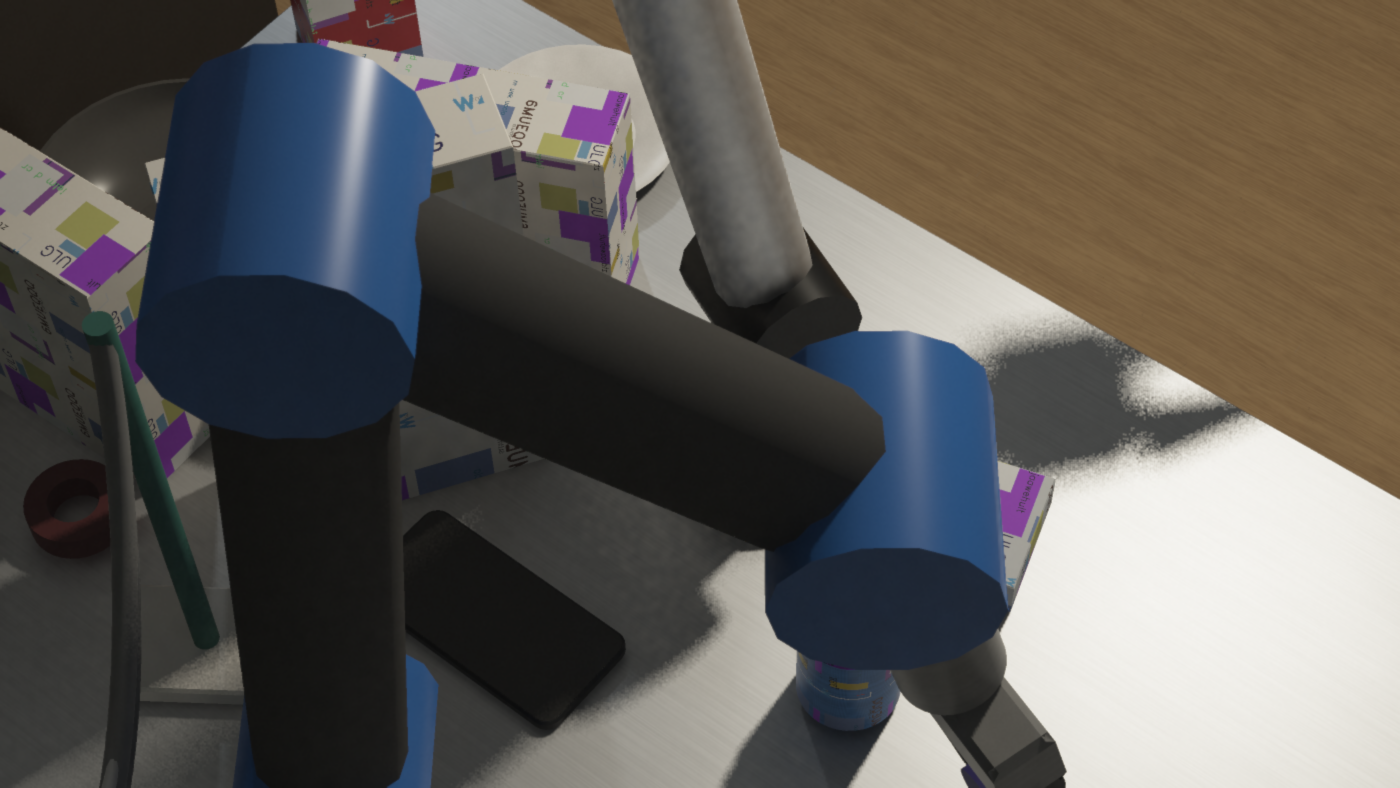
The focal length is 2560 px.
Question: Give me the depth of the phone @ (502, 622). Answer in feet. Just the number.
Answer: 5.0

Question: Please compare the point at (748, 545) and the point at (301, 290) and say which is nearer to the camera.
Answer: point at (301, 290)

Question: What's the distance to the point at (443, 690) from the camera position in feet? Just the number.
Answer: 4.9

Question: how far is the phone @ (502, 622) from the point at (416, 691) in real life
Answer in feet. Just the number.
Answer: 0.7

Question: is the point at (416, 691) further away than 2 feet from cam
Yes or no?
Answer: yes

